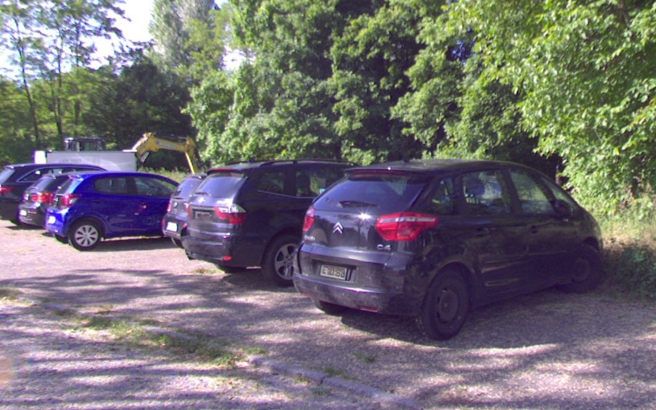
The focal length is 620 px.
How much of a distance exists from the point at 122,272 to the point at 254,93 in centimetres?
2386

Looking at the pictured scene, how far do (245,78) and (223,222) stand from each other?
78.2ft

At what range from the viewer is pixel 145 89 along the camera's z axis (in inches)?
1934

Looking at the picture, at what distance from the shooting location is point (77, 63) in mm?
45024

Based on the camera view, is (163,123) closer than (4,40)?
No

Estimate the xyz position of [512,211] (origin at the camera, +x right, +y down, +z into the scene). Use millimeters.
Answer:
(1972, 72, 6428)

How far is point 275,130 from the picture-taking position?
28664 millimetres

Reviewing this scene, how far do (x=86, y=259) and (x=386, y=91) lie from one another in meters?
21.8

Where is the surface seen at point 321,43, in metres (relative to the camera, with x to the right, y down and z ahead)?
(-0.25, -7.54, 29.59)

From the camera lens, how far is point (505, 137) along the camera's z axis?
18891mm

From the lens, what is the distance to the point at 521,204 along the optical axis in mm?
6459

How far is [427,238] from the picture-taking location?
216 inches

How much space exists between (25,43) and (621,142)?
43113 mm

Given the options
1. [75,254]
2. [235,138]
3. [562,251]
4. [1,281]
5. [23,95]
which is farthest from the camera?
[23,95]

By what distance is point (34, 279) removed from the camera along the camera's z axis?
31.0 feet

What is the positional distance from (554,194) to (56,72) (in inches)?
1773

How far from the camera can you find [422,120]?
24270mm

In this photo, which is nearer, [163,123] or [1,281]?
[1,281]

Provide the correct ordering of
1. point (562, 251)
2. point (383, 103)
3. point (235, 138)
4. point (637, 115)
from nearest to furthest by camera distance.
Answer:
point (562, 251), point (637, 115), point (383, 103), point (235, 138)

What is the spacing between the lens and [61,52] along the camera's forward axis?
47.8 meters

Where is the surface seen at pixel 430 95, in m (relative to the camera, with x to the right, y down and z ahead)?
(3.63, -3.78, 21.46)

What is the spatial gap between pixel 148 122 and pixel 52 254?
35.5 meters

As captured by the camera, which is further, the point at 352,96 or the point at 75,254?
the point at 352,96
